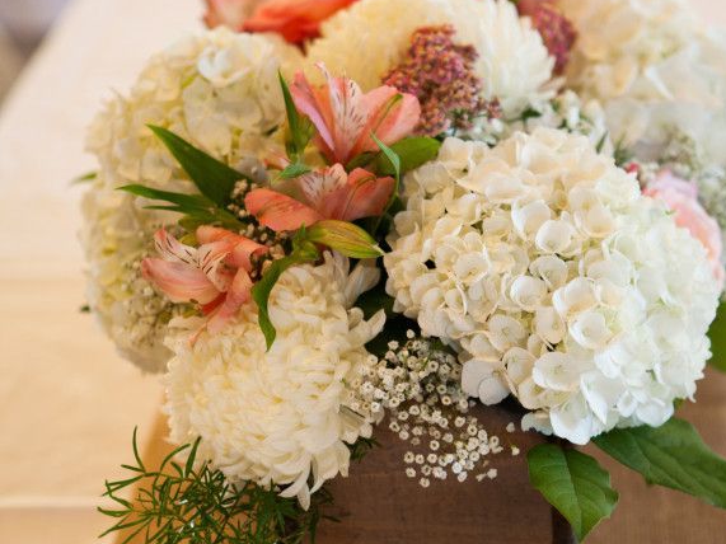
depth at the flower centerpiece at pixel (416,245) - 84.4 cm
